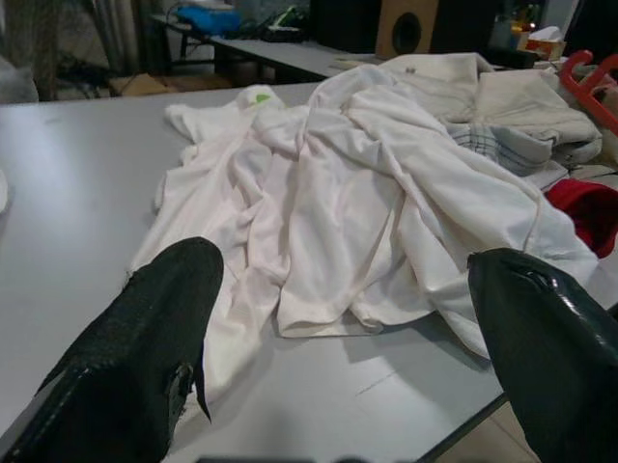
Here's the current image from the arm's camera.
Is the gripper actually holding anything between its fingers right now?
No, nothing is gripped
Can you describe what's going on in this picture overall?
A crumpled white piece of fabric is spread over a pale table, with two dark gripper fingers reaching in from the lower corners. More folded cloth and some red items sit on the right. Behind them is another table with a blue object and a wooden box on it.
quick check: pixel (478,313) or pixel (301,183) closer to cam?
Pixel (478,313) is closest.
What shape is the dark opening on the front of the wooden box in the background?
It is round, like a circle.
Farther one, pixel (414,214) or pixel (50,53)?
Pixel (50,53) is further.
